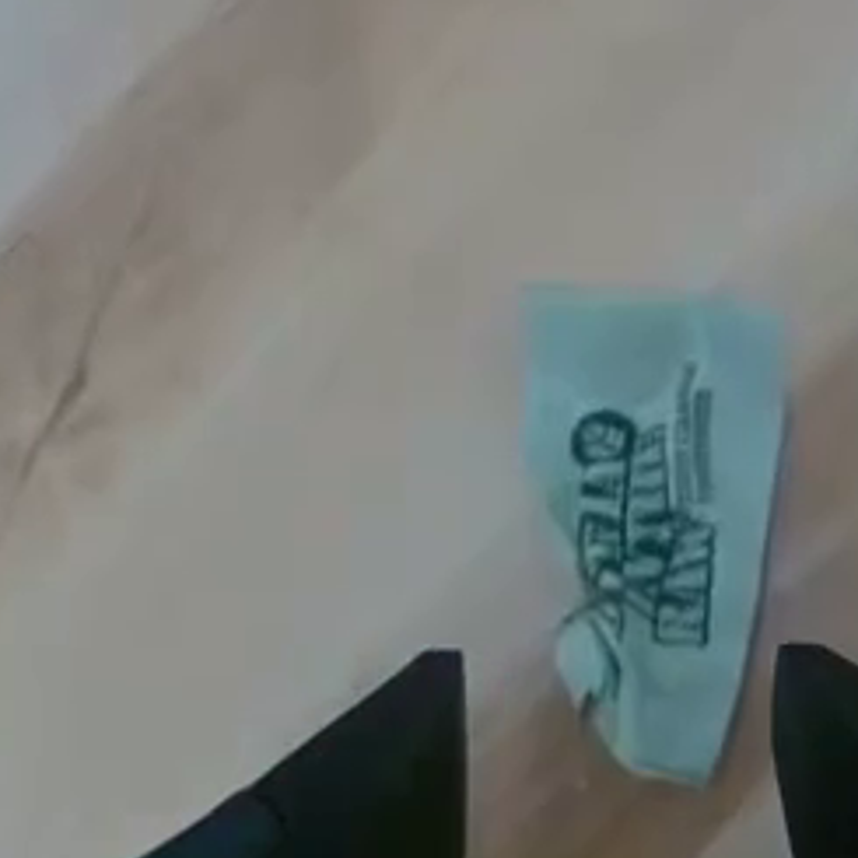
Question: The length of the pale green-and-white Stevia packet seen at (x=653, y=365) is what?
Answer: 58 millimetres

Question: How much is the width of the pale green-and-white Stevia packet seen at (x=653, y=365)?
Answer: 24 millimetres

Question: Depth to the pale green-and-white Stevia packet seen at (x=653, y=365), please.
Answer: 138 millimetres

